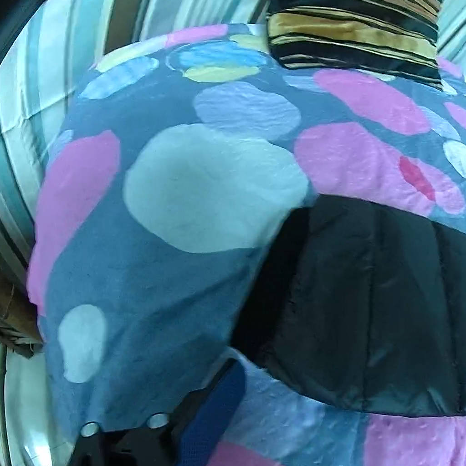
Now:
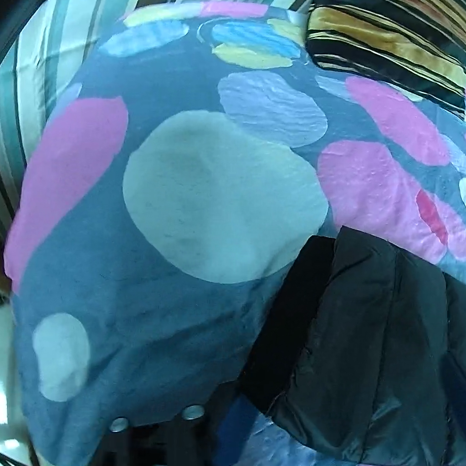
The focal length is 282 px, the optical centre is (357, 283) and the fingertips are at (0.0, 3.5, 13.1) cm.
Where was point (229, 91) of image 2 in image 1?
[204, 104]
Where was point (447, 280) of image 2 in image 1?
[436, 228]
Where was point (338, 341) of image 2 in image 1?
[322, 292]
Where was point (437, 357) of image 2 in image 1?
[432, 300]
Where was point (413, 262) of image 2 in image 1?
[395, 214]
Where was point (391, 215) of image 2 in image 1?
[373, 182]
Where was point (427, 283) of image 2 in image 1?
[412, 232]
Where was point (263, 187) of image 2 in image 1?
[245, 175]
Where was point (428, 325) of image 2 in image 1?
[418, 270]
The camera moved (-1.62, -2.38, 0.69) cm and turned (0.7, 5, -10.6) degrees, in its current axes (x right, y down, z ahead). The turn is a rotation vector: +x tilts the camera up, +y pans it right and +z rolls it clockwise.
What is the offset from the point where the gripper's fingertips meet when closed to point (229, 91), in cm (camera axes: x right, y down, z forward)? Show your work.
In image 1: (204, 104)
Lens distortion: too large to triangulate
Depth by eye ~ 14.5 cm
Right of the camera ~ -8.8 cm
Down from the camera ~ -13.2 cm
Offset = (right, down, depth) - fingertips = (-8.8, -13.2, 14.5) - (0.0, 3.5, 13.1) = (-8.8, -16.7, 1.4) cm
Between the fingers? no
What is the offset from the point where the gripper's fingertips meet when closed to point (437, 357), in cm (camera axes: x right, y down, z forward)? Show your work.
In image 1: (432, 300)
Lens distortion: too large to triangulate
Depth by eye ~ 14.1 cm
Right of the camera ~ 4.2 cm
Down from the camera ~ 3.9 cm
Offset = (right, down, depth) - fingertips = (4.2, 3.9, 14.1) - (0.0, 3.5, 13.1) = (4.2, 0.4, 1.0) cm
Between the fingers? maybe
